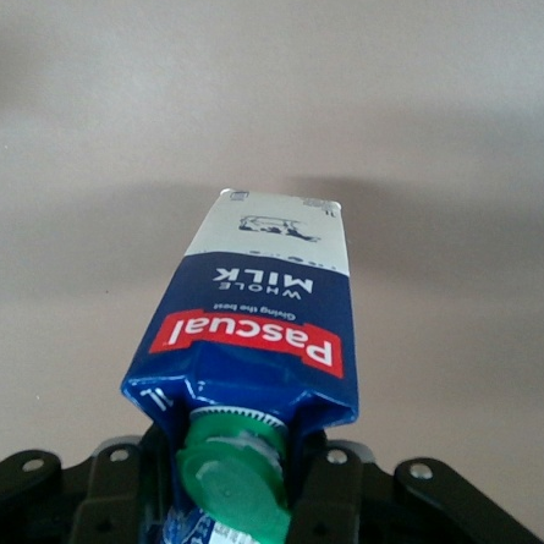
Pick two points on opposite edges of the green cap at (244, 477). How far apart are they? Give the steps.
Actual span ≈ 2.5 cm
Edge pixels: (183, 483), (281, 475)
Span in pixels = √((281 - 183)² + (483 - 475)²) = 98 px
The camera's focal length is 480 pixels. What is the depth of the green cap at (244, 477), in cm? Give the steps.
Depth = focal length × actual span / span in pixels = 480 × 2.5 / 98 = 12.2 cm
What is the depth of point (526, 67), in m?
0.385
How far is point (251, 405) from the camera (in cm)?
11.8
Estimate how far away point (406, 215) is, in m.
0.427
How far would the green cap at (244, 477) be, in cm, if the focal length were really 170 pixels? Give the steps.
Depth = focal length × actual span / span in pixels = 170 × 2.5 / 98 = 4.3 cm
